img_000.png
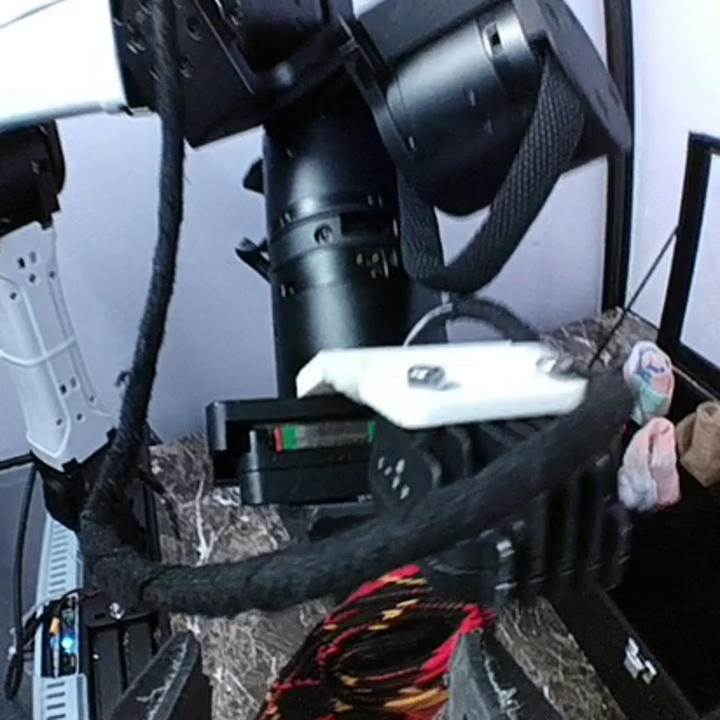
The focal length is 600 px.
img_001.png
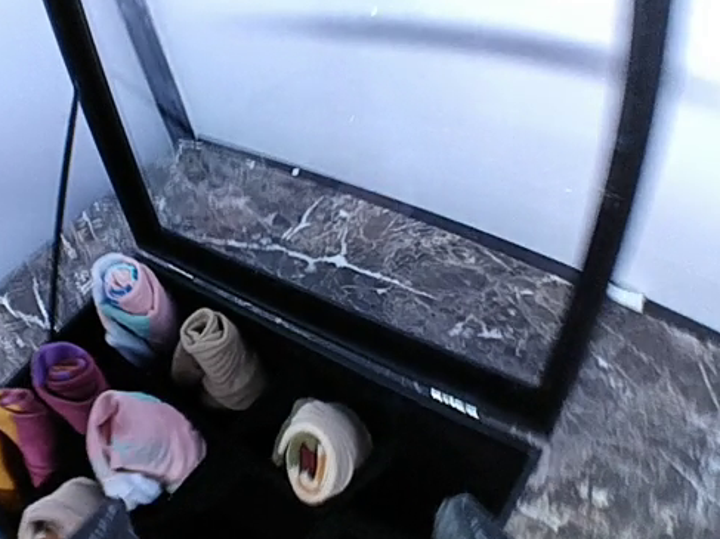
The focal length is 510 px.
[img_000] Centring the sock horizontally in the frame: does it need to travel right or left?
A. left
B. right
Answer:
A.
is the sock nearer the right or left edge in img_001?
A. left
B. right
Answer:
A.
